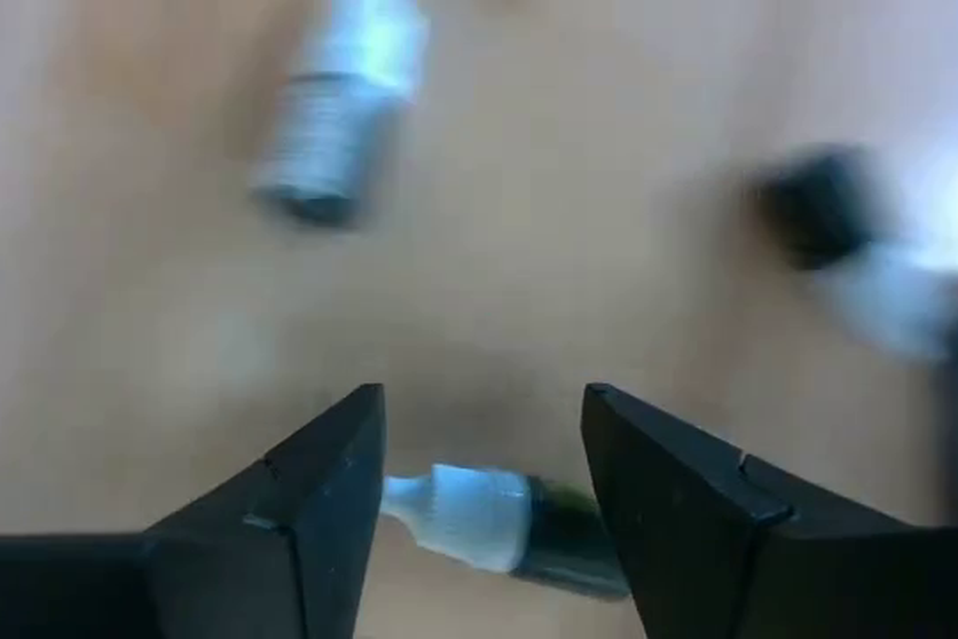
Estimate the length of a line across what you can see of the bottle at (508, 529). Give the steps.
Physical size ~ 1.6 cm
Endpoints: (499, 571), (522, 476)
Size in the image = sqrt((522 - 499)**2 + (571 - 476)**2) = 98 px
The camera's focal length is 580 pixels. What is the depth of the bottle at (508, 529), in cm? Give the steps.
Depth = focal length * physical size / size in the image = 580 * 1.6 / 98 = 9.5 cm
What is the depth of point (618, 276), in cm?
12.1
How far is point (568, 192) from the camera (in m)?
0.121
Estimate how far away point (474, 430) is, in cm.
11.4
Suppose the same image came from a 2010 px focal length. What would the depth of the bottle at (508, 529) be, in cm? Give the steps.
Depth = focal length * physical size / size in the image = 2010 * 1.6 / 98 = 32.8 cm
